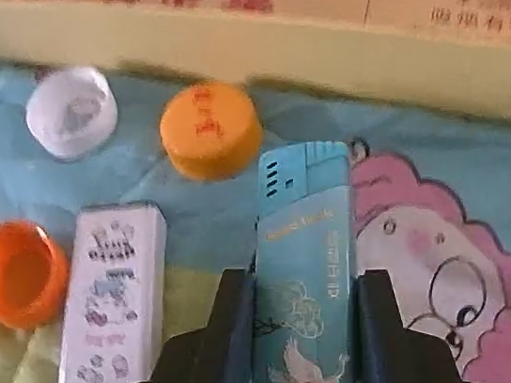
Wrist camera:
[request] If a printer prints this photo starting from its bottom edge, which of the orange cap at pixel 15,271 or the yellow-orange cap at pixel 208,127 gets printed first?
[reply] the orange cap
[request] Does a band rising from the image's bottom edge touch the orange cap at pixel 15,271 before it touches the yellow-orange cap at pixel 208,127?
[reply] yes
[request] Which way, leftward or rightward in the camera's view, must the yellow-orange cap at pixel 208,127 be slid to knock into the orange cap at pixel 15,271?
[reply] leftward
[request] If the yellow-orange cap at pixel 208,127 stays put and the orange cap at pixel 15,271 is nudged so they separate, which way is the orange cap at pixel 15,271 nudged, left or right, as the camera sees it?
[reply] left
